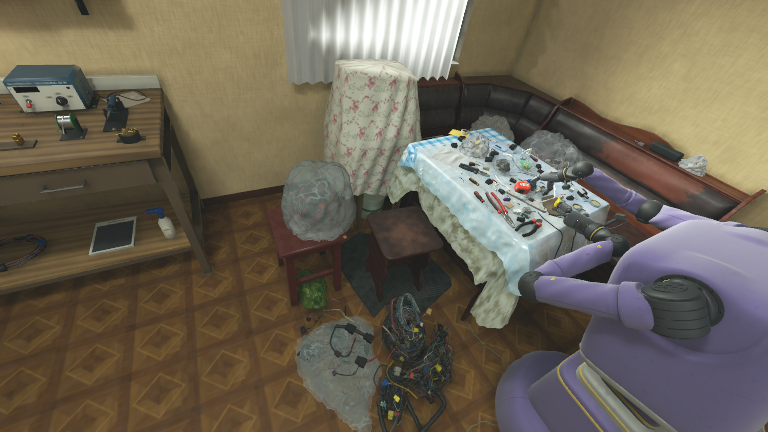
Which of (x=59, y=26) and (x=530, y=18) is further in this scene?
(x=530, y=18)

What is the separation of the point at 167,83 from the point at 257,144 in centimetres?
54.8

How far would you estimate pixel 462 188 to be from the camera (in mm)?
1312

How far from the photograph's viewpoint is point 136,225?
1.616m

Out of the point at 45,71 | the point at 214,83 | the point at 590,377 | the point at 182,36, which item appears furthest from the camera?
the point at 214,83

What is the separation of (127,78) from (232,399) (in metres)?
1.551

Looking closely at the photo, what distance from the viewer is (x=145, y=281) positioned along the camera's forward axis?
1.593 meters

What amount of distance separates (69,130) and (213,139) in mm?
697

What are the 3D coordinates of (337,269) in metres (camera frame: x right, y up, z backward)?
(-0.249, -0.287, -1.578)

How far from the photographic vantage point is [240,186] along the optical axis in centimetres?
207.3

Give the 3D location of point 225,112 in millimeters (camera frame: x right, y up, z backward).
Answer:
(-923, 603, -1716)

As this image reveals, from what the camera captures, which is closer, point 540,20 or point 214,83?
point 214,83

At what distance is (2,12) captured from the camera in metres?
1.131

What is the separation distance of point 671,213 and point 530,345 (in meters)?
0.944

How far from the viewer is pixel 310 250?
1.361 meters

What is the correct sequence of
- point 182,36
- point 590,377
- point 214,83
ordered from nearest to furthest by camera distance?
point 590,377
point 182,36
point 214,83

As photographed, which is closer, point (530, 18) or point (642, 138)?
point (642, 138)

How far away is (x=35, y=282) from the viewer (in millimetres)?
1341

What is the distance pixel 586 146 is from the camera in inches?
77.13

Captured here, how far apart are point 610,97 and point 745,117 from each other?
2.067 feet

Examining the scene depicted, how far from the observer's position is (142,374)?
1280mm

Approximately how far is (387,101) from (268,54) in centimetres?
70.9

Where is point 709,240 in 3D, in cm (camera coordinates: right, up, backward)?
(83.9, -6.3, -75.9)
